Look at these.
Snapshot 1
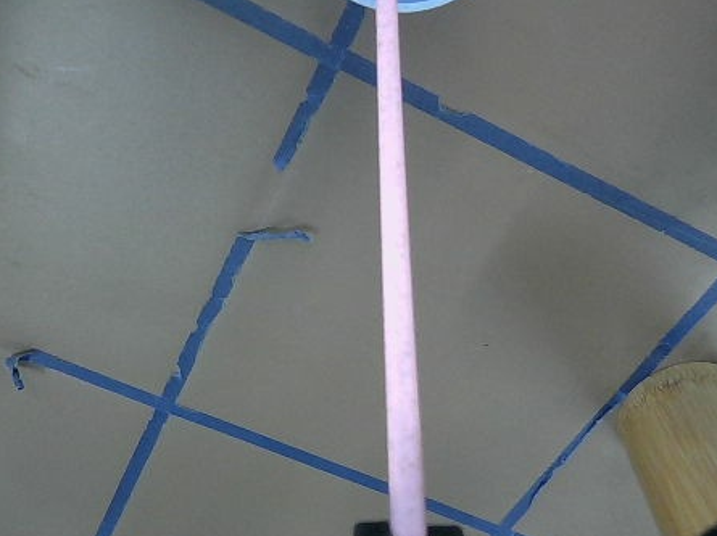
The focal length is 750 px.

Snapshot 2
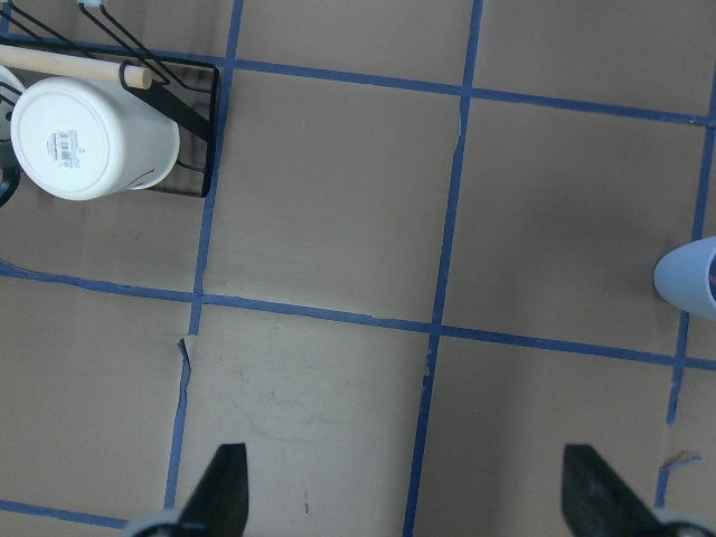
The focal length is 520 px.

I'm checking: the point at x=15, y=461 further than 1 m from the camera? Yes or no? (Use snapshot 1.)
No
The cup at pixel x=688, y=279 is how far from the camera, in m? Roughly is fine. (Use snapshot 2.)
0.43 m
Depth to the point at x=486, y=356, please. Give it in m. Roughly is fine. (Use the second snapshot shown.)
0.51 m
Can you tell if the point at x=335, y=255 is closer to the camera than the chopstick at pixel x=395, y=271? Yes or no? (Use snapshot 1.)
No
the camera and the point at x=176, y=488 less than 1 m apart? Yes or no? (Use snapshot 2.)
Yes
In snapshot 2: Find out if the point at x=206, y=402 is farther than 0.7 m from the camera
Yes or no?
No
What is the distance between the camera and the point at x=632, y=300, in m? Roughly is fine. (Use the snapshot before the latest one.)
0.42 m
